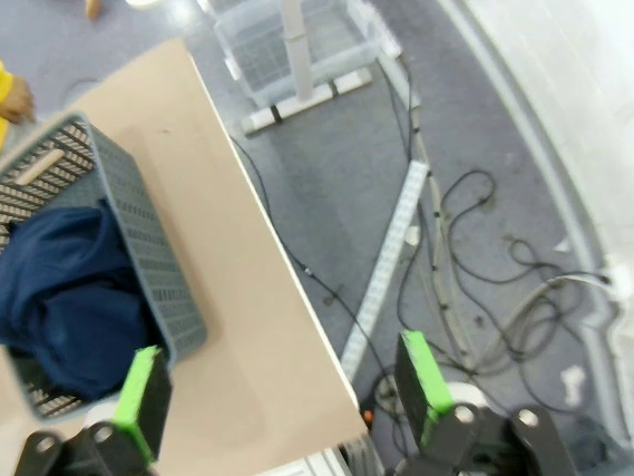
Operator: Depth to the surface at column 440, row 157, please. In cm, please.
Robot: The depth is 136.5 cm.
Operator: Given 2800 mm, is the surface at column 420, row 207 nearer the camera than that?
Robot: yes
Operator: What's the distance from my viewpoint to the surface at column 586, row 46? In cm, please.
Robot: Estimated at 88.9 cm.
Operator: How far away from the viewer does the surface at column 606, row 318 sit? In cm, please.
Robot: Roughly 125.4 cm.
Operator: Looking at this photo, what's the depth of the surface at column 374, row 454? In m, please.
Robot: Somewhere near 1.218 m.
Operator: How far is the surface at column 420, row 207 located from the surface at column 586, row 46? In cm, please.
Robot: Roughly 77.3 cm in a straight line.
